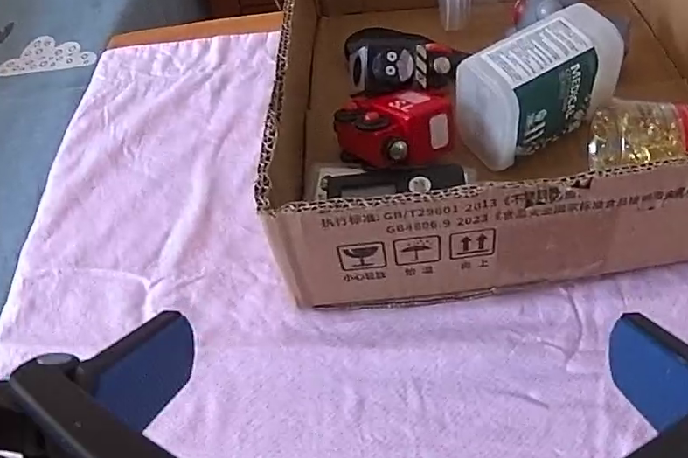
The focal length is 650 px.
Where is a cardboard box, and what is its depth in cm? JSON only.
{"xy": [547, 218], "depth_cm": 27.3}
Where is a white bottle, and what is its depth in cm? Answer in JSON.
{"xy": [538, 84], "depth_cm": 30.8}
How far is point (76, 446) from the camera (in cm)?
6.8
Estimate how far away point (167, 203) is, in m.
0.369
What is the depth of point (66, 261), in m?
0.338
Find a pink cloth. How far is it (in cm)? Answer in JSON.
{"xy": [494, 395], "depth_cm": 27.7}
